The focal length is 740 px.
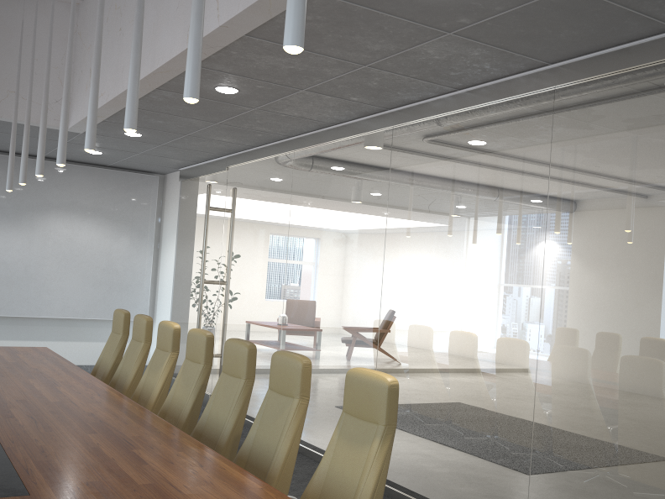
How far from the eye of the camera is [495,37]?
4787 millimetres

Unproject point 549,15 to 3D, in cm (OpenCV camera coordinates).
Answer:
(127, -136, 434)

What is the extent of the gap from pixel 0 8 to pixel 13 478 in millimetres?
7104

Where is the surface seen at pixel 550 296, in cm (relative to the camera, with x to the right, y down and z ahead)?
(151, 33, 512)

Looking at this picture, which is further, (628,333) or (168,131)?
(168,131)

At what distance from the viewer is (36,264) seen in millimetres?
11809

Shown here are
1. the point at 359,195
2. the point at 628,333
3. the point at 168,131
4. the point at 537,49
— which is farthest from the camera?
the point at 168,131

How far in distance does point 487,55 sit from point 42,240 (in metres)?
8.84

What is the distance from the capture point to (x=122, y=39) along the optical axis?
23.7 feet

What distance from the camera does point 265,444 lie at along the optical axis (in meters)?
4.55

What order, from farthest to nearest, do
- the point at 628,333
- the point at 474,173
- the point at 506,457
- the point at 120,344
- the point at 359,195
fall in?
the point at 120,344 → the point at 359,195 → the point at 474,173 → the point at 506,457 → the point at 628,333

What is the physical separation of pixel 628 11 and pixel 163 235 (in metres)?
9.82

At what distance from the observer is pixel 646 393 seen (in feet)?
14.4

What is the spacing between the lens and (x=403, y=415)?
6.46 metres

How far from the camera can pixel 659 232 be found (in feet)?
14.5

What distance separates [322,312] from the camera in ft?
25.7

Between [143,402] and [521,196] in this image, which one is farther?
[143,402]

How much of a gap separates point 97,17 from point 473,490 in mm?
4355

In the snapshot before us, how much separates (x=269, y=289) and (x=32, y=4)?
172 inches

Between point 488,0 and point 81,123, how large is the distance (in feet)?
19.4

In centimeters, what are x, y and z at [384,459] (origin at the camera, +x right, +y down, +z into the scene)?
(26, 106, 374)

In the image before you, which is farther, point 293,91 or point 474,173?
point 293,91

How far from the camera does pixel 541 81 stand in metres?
5.34
